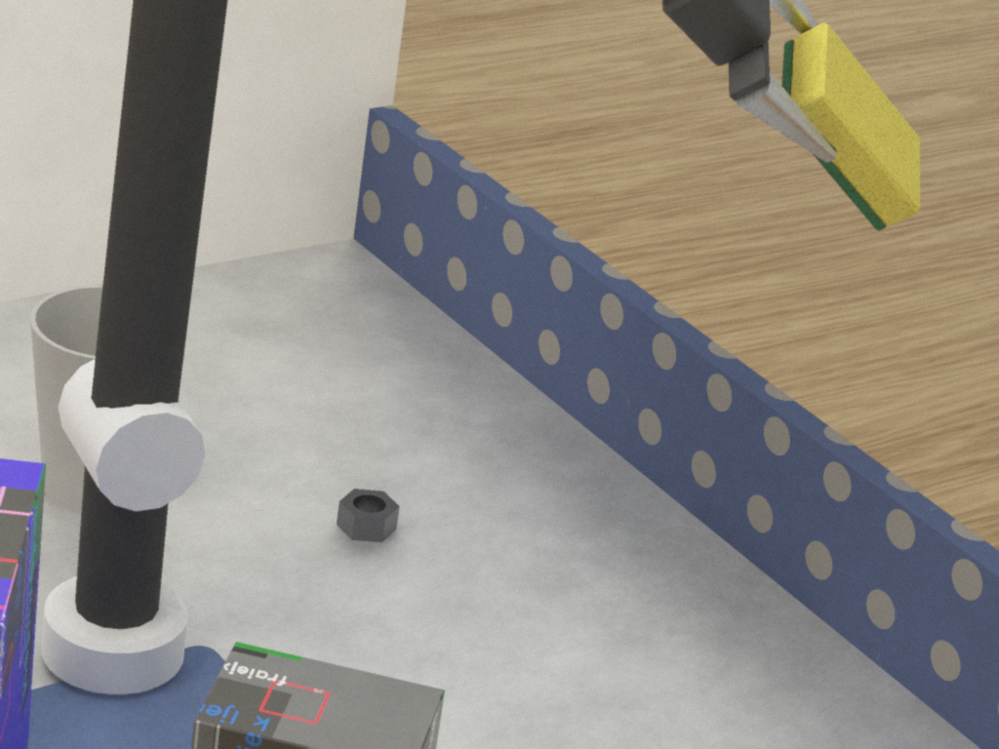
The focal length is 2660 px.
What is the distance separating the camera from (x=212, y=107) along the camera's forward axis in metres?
1.304

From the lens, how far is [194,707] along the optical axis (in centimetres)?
143.8

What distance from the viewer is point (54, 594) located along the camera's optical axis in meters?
1.452

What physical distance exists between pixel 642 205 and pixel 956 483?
0.831m

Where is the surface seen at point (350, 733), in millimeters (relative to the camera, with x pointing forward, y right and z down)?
(1157, -65, 156)

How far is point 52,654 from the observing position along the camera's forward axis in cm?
143.8

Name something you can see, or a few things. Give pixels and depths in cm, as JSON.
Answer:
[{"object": "sponge", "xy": [855, 127], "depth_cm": 147.1}]

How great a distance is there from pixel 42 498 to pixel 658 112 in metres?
3.256

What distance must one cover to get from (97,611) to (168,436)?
0.120 m

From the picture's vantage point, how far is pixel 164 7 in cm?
126.3

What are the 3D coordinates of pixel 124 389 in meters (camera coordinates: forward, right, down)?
(1.361, -0.192, 0.008)

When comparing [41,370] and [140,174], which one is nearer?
[140,174]

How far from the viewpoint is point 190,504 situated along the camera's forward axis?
63.60 inches

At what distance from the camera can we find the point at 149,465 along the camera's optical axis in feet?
4.507

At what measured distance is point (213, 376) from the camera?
5.758 ft

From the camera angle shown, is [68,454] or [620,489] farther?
[620,489]

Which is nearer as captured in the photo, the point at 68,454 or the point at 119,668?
the point at 119,668

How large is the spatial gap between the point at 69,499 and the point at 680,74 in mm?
3115
